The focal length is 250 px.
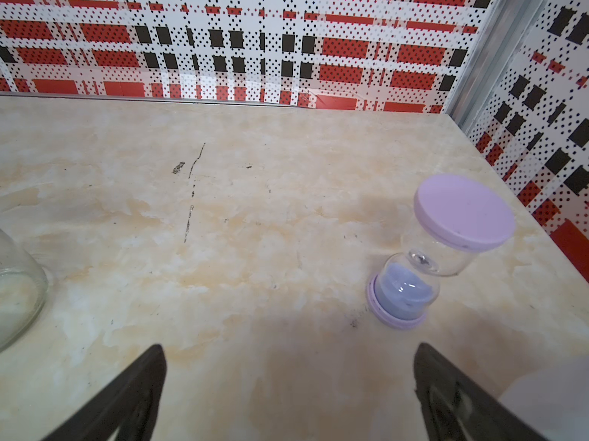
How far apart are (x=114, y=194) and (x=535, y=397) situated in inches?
13.37

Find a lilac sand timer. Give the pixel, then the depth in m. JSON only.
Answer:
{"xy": [442, 249], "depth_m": 0.135}

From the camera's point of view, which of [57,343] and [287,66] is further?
[287,66]

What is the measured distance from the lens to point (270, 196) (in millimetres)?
268

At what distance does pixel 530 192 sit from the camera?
335 mm

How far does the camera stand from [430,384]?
0.095 m

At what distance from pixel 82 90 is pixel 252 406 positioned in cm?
53.9

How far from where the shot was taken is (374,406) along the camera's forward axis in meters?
0.159

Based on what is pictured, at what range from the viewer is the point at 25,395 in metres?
0.146

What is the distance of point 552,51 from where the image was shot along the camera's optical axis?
311 mm

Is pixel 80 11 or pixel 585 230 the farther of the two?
pixel 80 11

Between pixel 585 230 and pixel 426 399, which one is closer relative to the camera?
pixel 426 399

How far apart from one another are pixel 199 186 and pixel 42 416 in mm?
193

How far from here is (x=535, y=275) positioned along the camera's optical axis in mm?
229

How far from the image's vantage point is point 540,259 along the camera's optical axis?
0.240 meters

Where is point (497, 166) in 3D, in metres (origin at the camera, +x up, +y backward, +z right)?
(0.074, -0.386, 0.299)

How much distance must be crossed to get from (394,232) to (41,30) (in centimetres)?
56.5

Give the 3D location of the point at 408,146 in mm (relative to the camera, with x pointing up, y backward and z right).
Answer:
(93, -347, 152)
